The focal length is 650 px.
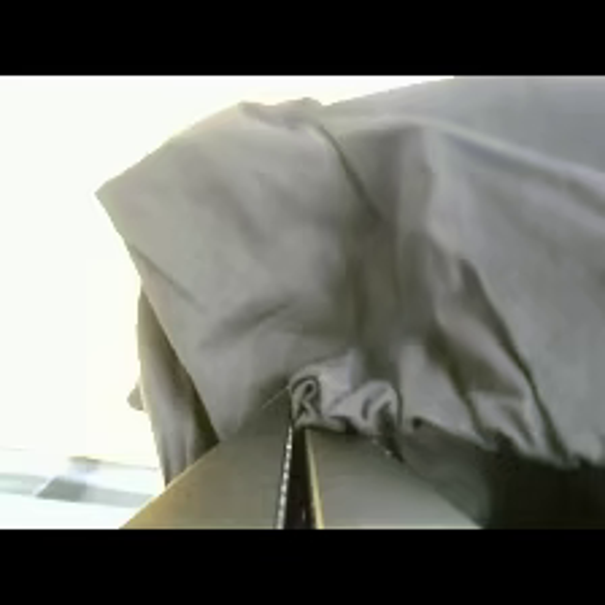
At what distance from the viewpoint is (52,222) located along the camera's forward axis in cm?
35.5

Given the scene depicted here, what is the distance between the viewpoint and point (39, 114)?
0.346 metres

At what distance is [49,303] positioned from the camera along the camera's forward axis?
35.9 centimetres

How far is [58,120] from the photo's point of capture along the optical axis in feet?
1.144

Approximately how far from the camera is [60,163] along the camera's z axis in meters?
0.352

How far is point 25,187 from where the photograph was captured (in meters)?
0.350

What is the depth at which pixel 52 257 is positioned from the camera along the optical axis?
1.171 ft
